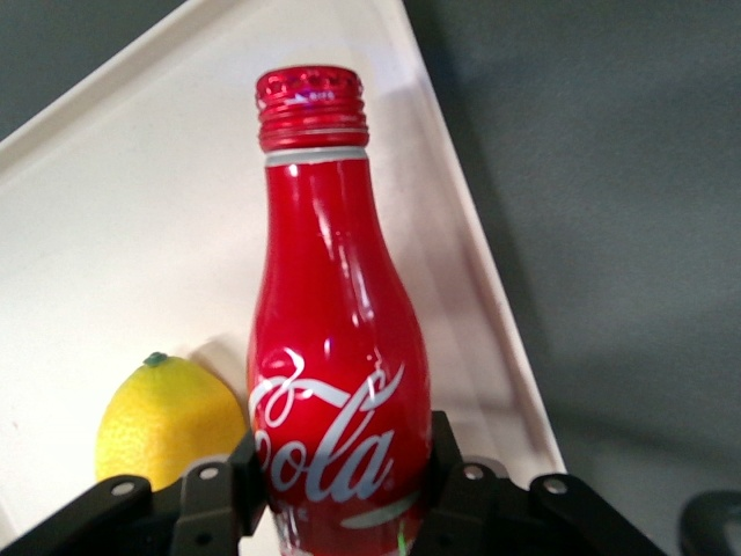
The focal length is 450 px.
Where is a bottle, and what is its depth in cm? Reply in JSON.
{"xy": [330, 323], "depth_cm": 9.8}
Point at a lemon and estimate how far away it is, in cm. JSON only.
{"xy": [167, 423], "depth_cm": 15.9}
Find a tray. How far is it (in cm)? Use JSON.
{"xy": [138, 197], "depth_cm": 20.2}
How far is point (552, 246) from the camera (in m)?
0.153
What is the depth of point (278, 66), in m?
0.168
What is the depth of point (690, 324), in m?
0.145
